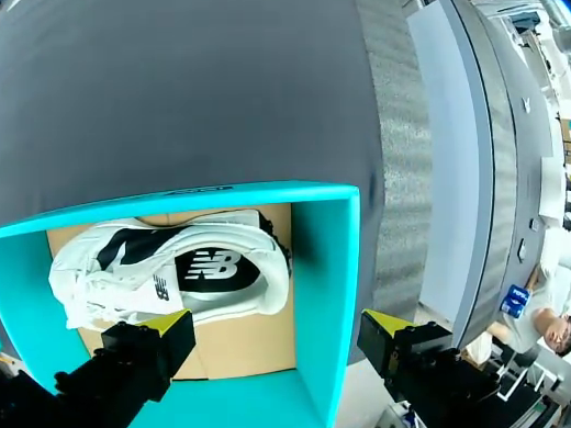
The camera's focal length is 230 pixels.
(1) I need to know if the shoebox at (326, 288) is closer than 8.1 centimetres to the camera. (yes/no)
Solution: No.
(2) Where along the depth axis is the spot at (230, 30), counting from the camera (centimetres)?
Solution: 23 centimetres.
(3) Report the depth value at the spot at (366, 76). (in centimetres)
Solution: 28 centimetres.
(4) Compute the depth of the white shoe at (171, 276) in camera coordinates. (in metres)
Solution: 0.17 metres.
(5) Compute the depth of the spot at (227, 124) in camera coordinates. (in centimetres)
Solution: 25 centimetres.
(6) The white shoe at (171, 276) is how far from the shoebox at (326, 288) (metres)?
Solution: 0.13 metres.
